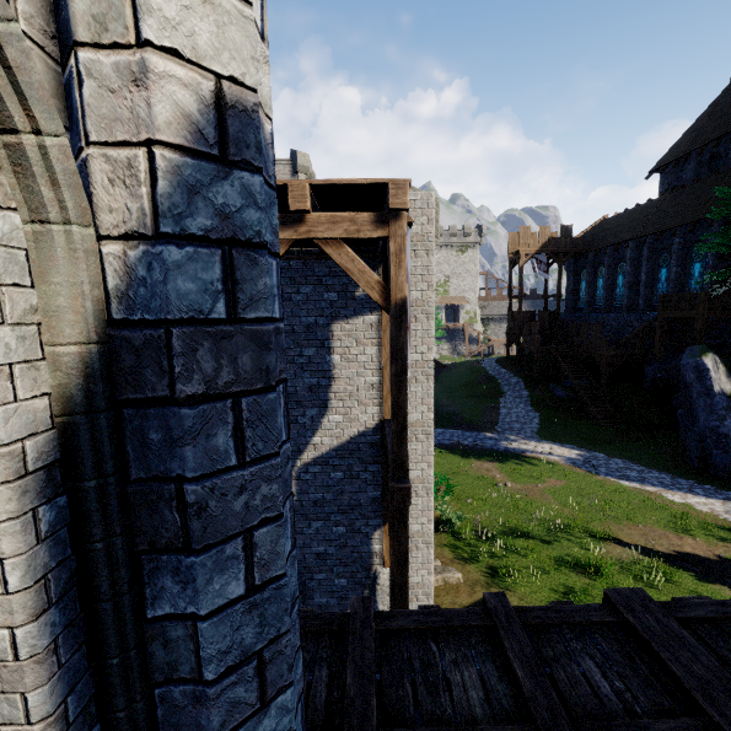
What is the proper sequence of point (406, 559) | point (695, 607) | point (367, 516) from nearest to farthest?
point (695, 607)
point (406, 559)
point (367, 516)

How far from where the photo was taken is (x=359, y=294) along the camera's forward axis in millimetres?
9456

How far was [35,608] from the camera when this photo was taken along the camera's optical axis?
103cm

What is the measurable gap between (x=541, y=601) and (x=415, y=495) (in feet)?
16.0

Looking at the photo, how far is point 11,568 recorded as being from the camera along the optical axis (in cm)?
100

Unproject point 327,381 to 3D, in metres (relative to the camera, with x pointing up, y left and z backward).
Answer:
(-0.40, 0.93, -9.73)

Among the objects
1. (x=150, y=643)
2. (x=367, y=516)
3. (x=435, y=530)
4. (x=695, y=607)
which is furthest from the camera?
(x=435, y=530)

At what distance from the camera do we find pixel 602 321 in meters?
35.4

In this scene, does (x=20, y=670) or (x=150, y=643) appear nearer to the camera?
(x=20, y=670)

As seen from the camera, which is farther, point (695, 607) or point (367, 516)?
point (367, 516)

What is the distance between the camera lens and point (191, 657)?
1.33m

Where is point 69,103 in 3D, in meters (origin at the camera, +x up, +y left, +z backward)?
(0.76, 0.86, -1.20)

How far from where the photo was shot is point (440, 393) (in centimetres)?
3890

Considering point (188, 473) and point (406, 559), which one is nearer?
point (188, 473)

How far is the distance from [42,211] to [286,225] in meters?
4.78

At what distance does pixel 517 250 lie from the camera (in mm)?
38295

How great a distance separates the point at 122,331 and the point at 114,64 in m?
0.72

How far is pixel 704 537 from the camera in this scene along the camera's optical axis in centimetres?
1379

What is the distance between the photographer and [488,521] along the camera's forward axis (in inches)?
605

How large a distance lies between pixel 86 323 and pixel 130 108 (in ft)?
1.98

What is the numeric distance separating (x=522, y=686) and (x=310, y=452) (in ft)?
26.6

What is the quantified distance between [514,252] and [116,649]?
42913 millimetres

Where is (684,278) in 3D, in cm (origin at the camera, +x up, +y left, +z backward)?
(599, -2206, -2668)
